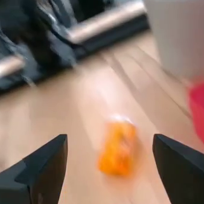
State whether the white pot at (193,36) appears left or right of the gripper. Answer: right
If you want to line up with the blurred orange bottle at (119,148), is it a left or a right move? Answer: right
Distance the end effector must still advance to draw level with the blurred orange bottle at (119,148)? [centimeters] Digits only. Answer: 11.5
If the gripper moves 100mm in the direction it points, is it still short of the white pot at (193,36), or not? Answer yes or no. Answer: yes
